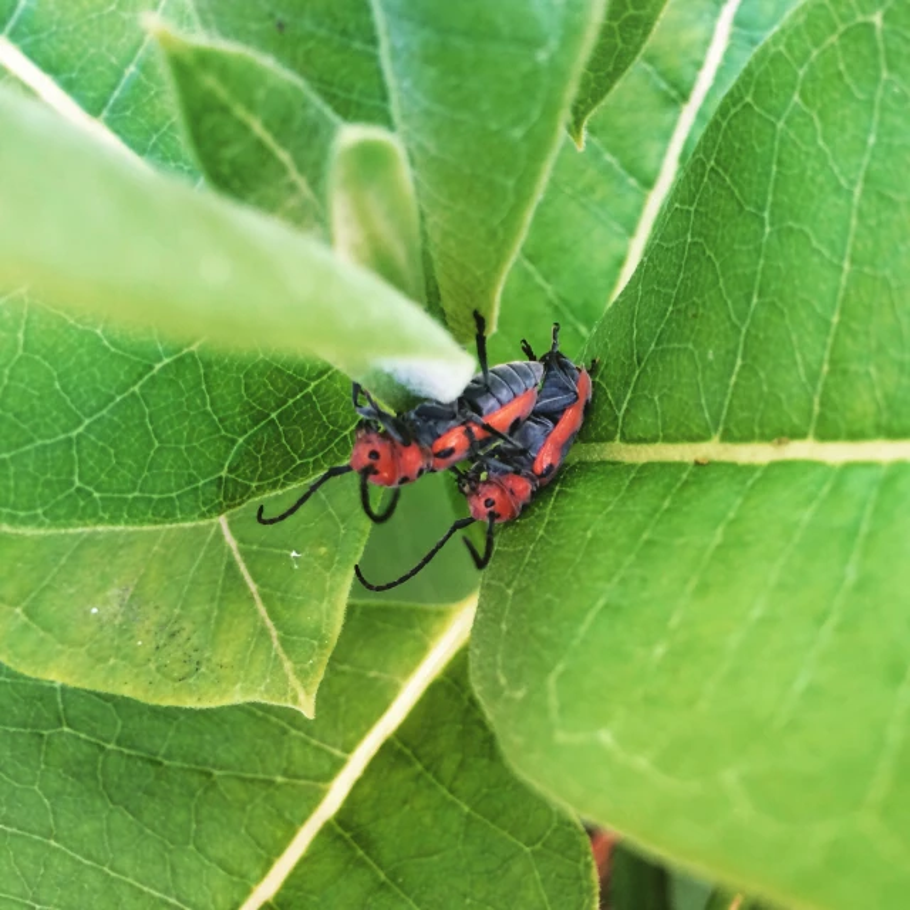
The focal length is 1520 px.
Tell me if the pair of mating beetle would slide into a 3.2 centimeters opening without touching the sides. Answer yes or no.
Yes.
Longest side of the pair of mating beetle — how long (cm)?
2.2 centimeters.
Estimate depth: the red and black insect near (x=432, y=430). Answer in cm.
9.4 centimeters.
Depth reading at the pair of mating beetle (cm)?
9.6 centimeters.
How much does the red and black insect near (x=432, y=430) measure along its longest side (cm)?
2.0 centimeters.
